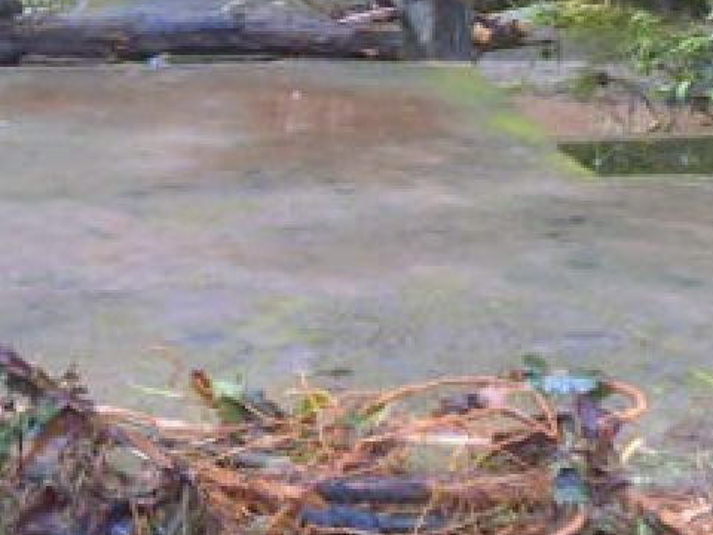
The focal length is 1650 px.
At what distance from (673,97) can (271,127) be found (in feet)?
5.11

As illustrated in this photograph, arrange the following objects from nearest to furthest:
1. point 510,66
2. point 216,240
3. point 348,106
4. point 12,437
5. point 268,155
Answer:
point 12,437 < point 216,240 < point 268,155 < point 348,106 < point 510,66

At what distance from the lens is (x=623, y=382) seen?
10.1 ft

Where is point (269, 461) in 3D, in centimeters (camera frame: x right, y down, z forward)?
(-12, 27, 229)

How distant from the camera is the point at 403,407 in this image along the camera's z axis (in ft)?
9.57

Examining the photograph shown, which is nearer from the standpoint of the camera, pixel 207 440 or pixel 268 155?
pixel 207 440

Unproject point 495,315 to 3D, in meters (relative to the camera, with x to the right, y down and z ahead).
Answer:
(0.29, 0.10, 3.48)

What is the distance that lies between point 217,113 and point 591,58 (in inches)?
118

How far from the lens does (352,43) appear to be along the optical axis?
8.88 metres

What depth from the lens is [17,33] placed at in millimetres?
8790

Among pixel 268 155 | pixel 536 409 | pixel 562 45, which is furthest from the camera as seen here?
pixel 562 45

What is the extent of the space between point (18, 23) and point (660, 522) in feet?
24.3

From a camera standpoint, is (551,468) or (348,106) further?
(348,106)

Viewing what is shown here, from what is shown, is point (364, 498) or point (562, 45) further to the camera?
point (562, 45)

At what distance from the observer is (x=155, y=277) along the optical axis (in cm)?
374

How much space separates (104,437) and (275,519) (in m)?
0.25

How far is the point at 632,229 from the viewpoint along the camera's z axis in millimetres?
4250

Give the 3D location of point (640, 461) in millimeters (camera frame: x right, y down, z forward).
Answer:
(451, 310, 2678)

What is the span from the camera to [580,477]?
7.04 ft

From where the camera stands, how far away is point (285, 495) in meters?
2.15

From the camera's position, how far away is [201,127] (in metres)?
5.74

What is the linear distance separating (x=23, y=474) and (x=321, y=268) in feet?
5.83

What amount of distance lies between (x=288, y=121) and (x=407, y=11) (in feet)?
10.1
